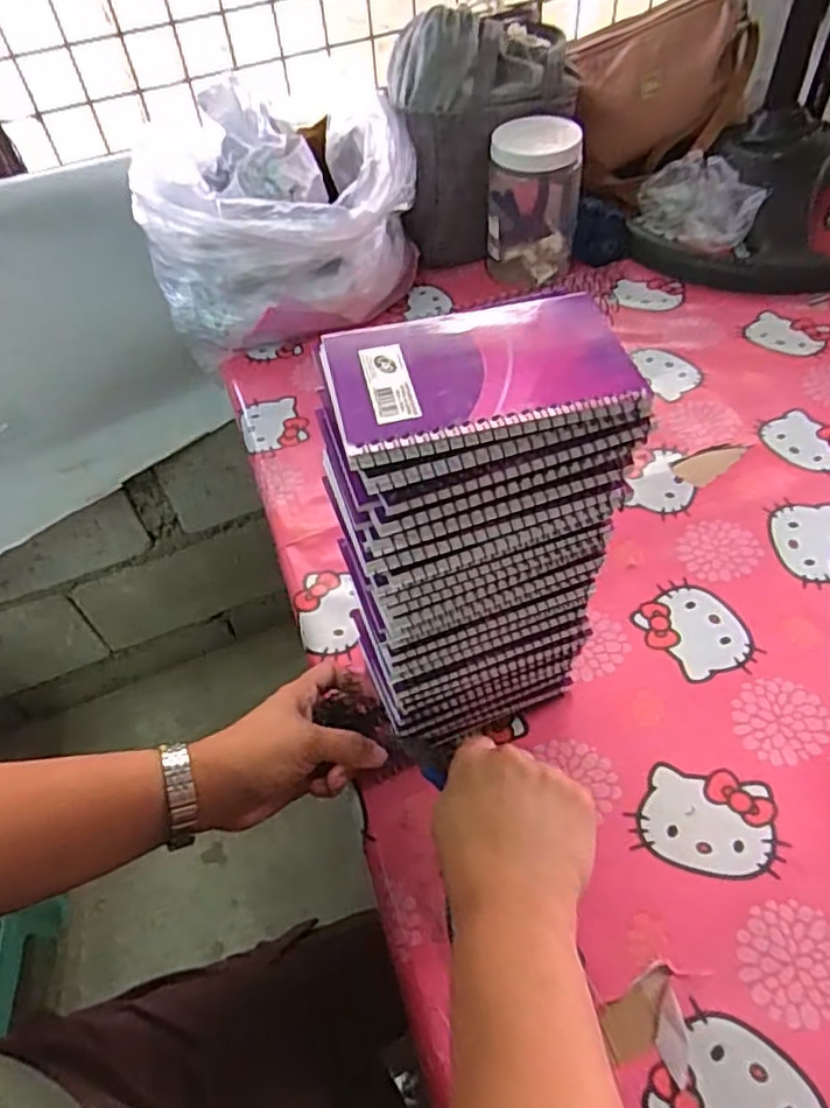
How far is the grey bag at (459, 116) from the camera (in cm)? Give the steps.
Endpoints: (464, 6), (464, 264)
Physical span ≈ 29.8 cm
Apparent span = 264 - 6 = 258 px
Focal length ≈ 700 px
Distance from the camera = focal length × physical span / apparent span = 700 × 29.8 / 258 = 80.9 cm
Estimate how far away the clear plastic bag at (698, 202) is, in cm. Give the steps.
Endpoints: (641, 183), (754, 222)
Physical span ≈ 14.4 cm
Apparent span = √((754 - 641)² + (222 - 183)²) = 120 px
Distance from the camera = focal length × physical span / apparent span = 700 × 14.4 / 120 = 84.0 cm
